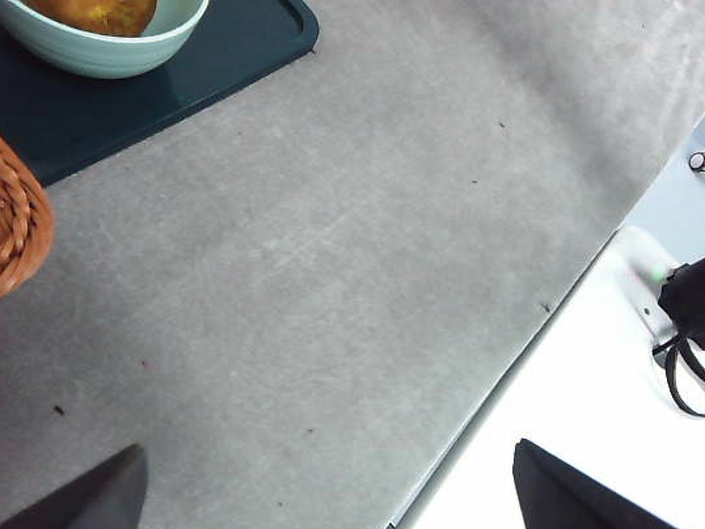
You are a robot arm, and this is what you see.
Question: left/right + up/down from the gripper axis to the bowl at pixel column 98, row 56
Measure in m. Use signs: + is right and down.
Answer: [-0.119, -0.088]

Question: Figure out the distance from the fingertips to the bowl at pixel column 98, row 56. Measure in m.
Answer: 0.270

